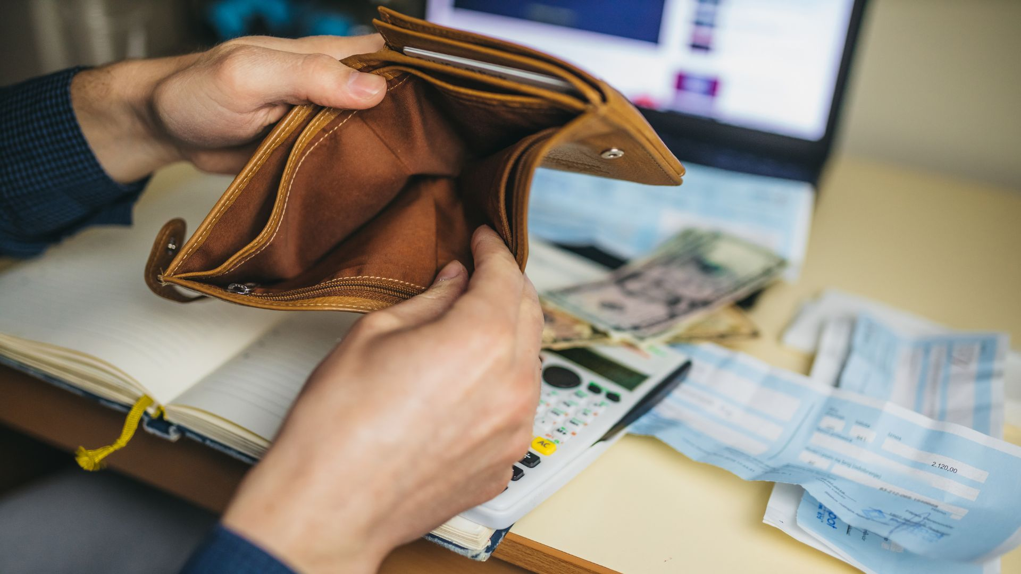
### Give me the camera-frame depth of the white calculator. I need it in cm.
About 28.8 cm from the camera.

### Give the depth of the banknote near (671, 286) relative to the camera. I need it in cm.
About 39.0 cm.

